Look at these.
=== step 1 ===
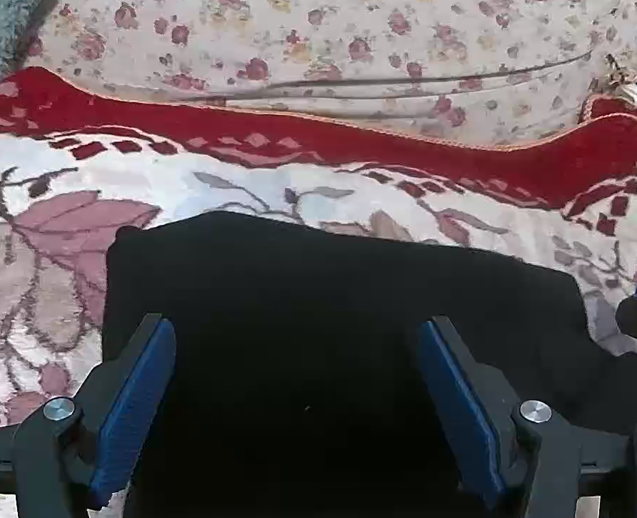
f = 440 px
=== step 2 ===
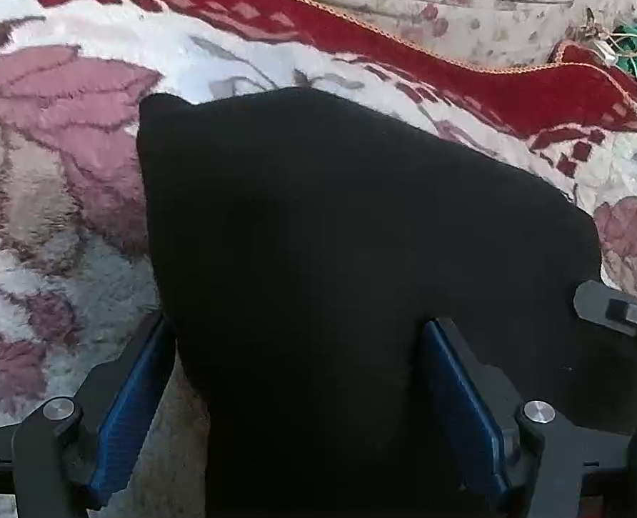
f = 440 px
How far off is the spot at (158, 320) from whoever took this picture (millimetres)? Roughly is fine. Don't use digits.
One hundred eight millimetres
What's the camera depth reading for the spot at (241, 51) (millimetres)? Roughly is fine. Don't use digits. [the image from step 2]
Two hundred forty-six millimetres
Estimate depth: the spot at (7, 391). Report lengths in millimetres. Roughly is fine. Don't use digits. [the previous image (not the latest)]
One hundred fifty-two millimetres
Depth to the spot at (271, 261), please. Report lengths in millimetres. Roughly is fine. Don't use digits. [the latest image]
One hundred six millimetres
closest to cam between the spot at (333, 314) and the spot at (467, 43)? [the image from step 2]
The spot at (333, 314)
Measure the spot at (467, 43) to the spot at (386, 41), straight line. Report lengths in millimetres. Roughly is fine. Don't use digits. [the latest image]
One hundred twenty-nine millimetres
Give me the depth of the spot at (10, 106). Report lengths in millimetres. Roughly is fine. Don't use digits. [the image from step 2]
One hundred thirty-eight millimetres
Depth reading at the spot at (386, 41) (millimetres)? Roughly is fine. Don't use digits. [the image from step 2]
Four hundred eleven millimetres
